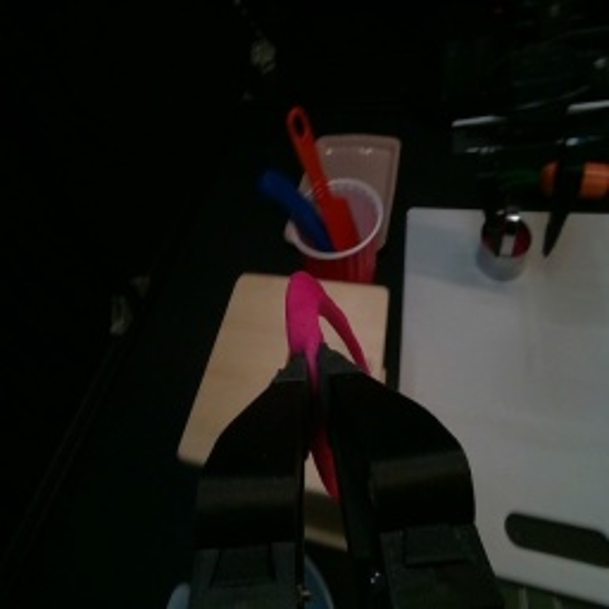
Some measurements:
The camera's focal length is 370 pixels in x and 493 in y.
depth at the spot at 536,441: 353 millimetres
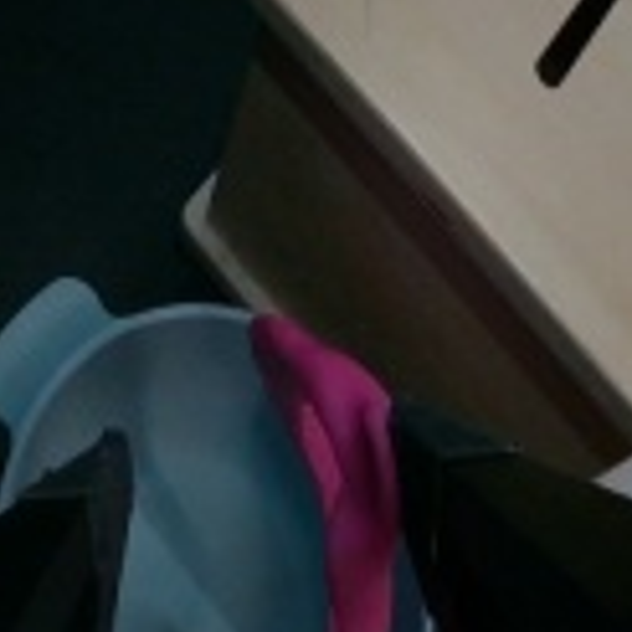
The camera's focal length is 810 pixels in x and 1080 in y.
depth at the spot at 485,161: 204 millimetres
